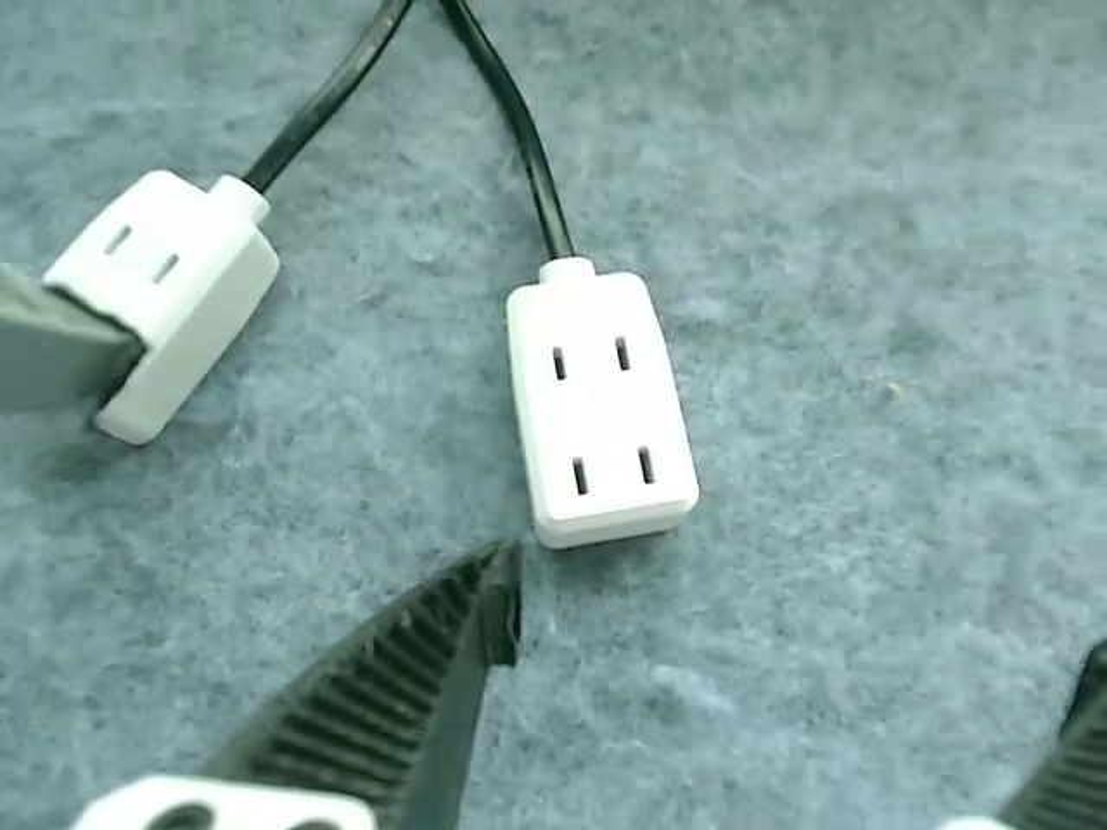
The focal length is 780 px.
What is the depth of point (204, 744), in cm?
14.0
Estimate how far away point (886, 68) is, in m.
0.195
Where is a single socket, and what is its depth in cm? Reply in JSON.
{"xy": [166, 294], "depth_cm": 14.8}
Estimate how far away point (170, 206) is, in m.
0.155
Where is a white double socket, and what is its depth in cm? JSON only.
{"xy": [601, 407], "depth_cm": 14.2}
